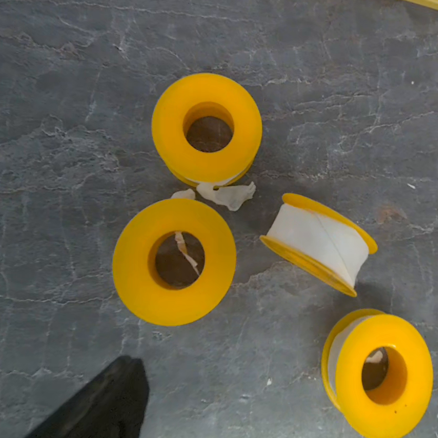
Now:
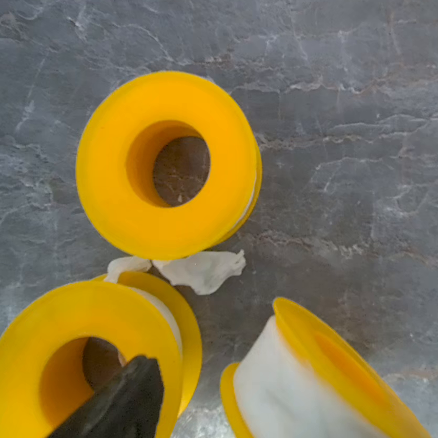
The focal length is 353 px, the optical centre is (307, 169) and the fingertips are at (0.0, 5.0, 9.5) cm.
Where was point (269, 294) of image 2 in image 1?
[271, 207]
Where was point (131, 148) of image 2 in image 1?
[184, 120]
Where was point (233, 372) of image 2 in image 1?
[267, 233]
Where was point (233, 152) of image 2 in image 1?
[247, 118]
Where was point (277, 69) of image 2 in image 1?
[258, 71]
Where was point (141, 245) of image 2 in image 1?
[200, 176]
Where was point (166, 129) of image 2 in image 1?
[200, 109]
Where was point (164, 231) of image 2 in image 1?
[212, 166]
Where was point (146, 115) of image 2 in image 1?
[192, 99]
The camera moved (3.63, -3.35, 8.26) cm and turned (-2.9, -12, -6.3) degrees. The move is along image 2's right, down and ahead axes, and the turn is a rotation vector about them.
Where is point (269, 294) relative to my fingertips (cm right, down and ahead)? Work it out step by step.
In image 1: (271, 207)
Lens distortion: small
Corrected for the turn = (271, 207) rotated by (2.9, 12, 6.3) degrees = (342, 189)
Disparity in y = 189 - 294 = -105 px
Pixels from centre = 189 - 169 = 20 px
Depth = (focal length * move down - pixels from centre * move ahead) / disparity = (353 * (-3.35) - 20 * 8.26) / (-105) = (-1182.55 - 165.2) / (-105) = -1347.75 / (-105) = 12.8 cm
Right of the camera ≈ -1.4 cm
Down from the camera ≈ 4.3 cm
Offset = (right, down, depth) - fingertips = (-1.4, 4.3, 12.8) - (0.0, 5.0, 9.5) = (-1.4, -0.7, 3.3) cm
Between the fingers? no
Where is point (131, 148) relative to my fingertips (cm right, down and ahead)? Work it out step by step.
In image 1: (184, 120)
Lens distortion: small
Corrected for the turn = (184, 120) rotated by (2.9, 12, 6.3) degrees = (268, 96)
Disparity in x = 268 - 131 = 137 px
Pixels from centre = 268 - 307 = -39 px
Depth = (focal length * move right - pixels from centre * move ahead) / disparity = (353 * 3.63 - (-39) * 8.26) / 137 = (1281.39 - (-322.14)) / 137 = 1603.53 / 137 = 11.7 cm
Right of the camera = (x - centre x) * depth / focal length = (131 - 307) * 11.7 / 353 = -5.8 cm
Down from the camera = (y - centre y) * depth / focal length = (148 - 169) * 11.7 / 353 = -0.7 cm
Offset = (right, down, depth) - fingertips = (-5.8, -0.7, 11.7) - (0.0, 5.0, 9.5) = (-5.8, -5.7, 2.2) cm
Between the fingers? no
